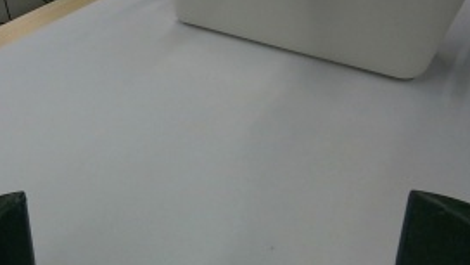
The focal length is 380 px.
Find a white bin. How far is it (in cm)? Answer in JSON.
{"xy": [367, 18], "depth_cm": 31.5}
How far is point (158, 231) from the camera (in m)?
0.234
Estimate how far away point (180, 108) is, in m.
0.325
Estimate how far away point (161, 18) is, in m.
0.452
